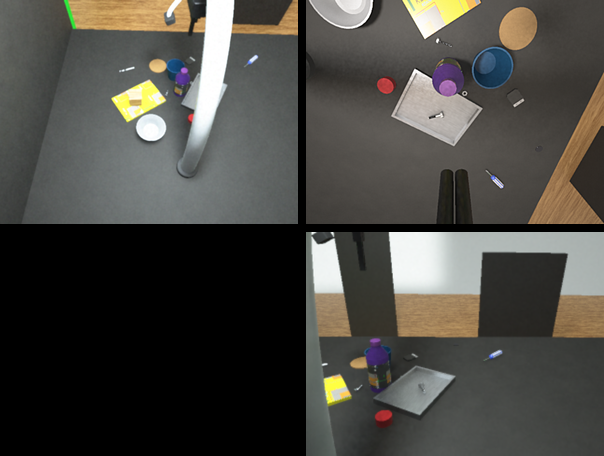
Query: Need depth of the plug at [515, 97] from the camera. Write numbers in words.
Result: Forty-five centimetres.
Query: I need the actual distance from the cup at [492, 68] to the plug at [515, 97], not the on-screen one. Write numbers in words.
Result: Eleven centimetres.
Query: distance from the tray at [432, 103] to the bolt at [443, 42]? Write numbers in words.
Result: Seventeen centimetres.
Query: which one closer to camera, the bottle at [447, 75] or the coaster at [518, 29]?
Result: The bottle.
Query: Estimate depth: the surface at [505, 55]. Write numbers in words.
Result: Thirty-four centimetres.
